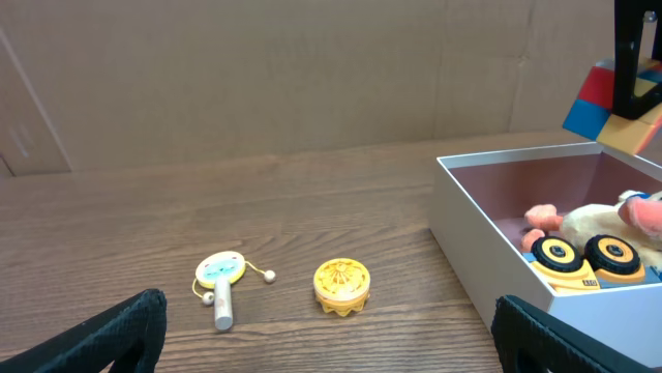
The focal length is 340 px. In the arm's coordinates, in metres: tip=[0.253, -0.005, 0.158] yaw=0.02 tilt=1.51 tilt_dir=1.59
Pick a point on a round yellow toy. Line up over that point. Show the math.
Round yellow toy: pixel (341, 285)
Spot straight below the gripper: below the picture
Offset right in the picture ≈ 0.003 m
Offset up in the picture ≈ 0.151 m
Picture right, in the arm's axes = (cos(yaw), sin(yaw)) = (cos(0.02), sin(0.02)) = (1.000, 0.020)
Picture up, in the arm's axes = (-sin(yaw), cos(yaw)) = (-0.020, 1.000)
Move = offset right · picture right + offset up · picture up = 0.003 · (1.000, 0.020) + 0.151 · (-0.020, 1.000) = (0.000, 0.151) m
Target = tip + move = (0.253, -0.005) + (0.000, 0.151) = (0.253, 0.146) m
Distance to move = √(0.000² + 0.151²) = 0.151 m
Lined up before the move (within 0.02 m)? 0.151 ≥ 0.02, so no
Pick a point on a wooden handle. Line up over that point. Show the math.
Wooden handle: pixel (223, 307)
Spot straight below the gripper: below the picture
Offset right in the picture ≈ -0.099 m
Offset up in the picture ≈ 0.134 m
Picture right, in the arm's axes = (cos(yaw), sin(yaw)) = (cos(0.02), sin(0.02)) = (1.000, 0.020)
Picture up, in the arm's axes = (-sin(yaw), cos(yaw)) = (-0.020, 1.000)
Move = offset right · picture right + offset up · picture up = -0.099 · (1.000, 0.020) + 0.134 · (-0.020, 1.000) = (-0.102, 0.132) m
Target = tip + move = (0.253, -0.005) + (-0.102, 0.132) = (0.151, 0.127) m
Distance to move = √((-0.102)² + 0.132²) = 0.167 m
Lined up before the move (within 0.02 m)? 0.167 ≥ 0.02, so no
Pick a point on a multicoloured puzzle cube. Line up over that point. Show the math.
Multicoloured puzzle cube: pixel (605, 104)
Spot straight below the gripper: below the picture
Offset right in the picture ≈ 0.192 m
Offset up in the picture ≈ 0.164 m
Picture right, in the arm's axes = (cos(yaw), sin(yaw)) = (cos(0.02), sin(0.02)) = (1.000, 0.020)
Picture up, in the arm's axes = (-sin(yaw), cos(yaw)) = (-0.020, 1.000)
Move = offset right · picture right + offset up · picture up = 0.192 · (1.000, 0.020) + 0.164 · (-0.020, 1.000) = (0.189, 0.168) m
Target = tip + move = (0.253, -0.005) + (0.189, 0.168) = (0.442, 0.163) m
Distance to move = √(0.189² + 0.168²) = 0.253 m
Lined up before the move (within 0.02 m)? 0.253 ≥ 0.02, so no
